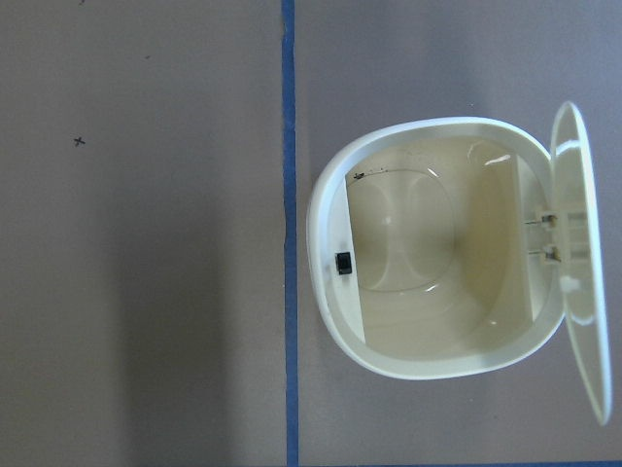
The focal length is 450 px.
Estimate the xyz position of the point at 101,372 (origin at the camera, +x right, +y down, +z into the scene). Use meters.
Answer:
(-0.175, 0.116, 0.372)

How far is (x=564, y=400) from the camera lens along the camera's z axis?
14.81 inches

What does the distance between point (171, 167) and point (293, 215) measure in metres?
0.104

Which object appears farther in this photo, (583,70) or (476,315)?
(583,70)

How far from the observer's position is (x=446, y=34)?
0.353 meters

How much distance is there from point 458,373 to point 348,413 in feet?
0.545

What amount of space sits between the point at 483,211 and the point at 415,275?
7.3 cm

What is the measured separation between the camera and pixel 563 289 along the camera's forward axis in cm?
23.8

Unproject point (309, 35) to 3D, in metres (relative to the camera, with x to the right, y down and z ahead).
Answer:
(-0.002, -0.154, 0.352)

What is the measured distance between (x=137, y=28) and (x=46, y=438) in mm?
344

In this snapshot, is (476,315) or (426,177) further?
(426,177)

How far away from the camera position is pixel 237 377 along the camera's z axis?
373 millimetres

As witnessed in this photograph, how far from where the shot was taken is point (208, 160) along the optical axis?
0.359m

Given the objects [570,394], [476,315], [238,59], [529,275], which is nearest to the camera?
[529,275]

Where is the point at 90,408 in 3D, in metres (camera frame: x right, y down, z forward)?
(-0.185, 0.147, 0.374)

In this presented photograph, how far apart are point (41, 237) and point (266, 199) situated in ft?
0.608

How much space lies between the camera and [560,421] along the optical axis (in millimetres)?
378

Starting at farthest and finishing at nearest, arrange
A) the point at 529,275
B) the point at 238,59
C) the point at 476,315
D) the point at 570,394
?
the point at 570,394, the point at 238,59, the point at 476,315, the point at 529,275

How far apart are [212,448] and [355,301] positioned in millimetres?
229

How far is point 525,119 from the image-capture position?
1.174 feet

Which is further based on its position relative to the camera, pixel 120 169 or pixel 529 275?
pixel 120 169

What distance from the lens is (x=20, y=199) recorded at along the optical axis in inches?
14.19

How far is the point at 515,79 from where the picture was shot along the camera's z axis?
1.166 feet
